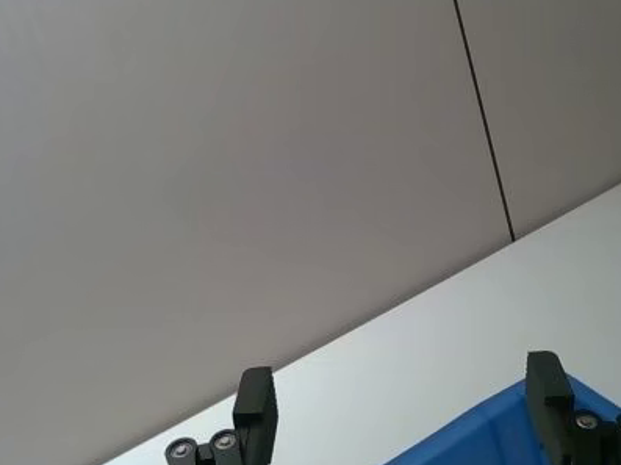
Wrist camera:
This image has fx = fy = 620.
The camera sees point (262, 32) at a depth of 50 cm.
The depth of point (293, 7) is 50 cm.
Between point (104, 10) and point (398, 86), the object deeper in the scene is point (398, 86).
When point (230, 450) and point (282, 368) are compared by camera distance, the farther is point (282, 368).
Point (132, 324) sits 52 cm from the camera.
